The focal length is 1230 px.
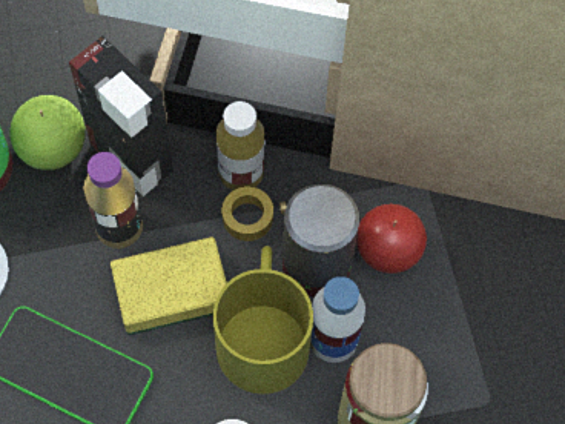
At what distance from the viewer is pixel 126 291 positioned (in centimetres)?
115.5

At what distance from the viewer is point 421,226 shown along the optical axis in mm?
1170

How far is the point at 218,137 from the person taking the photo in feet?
3.82

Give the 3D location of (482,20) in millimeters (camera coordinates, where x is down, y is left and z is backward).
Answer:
(-147, -154, -960)

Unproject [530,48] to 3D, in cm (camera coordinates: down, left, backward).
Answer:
(-12.8, -19.3, -97.9)

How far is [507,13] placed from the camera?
37.15 inches

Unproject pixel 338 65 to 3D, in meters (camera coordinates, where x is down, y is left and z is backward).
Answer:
(-0.129, -0.049, -1.087)

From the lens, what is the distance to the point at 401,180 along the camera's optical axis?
1235 mm

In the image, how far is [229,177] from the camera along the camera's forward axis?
1.21 metres

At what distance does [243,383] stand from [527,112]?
34.9cm

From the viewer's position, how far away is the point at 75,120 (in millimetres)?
1203

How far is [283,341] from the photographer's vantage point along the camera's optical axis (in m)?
1.17

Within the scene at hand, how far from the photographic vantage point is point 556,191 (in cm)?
118.1
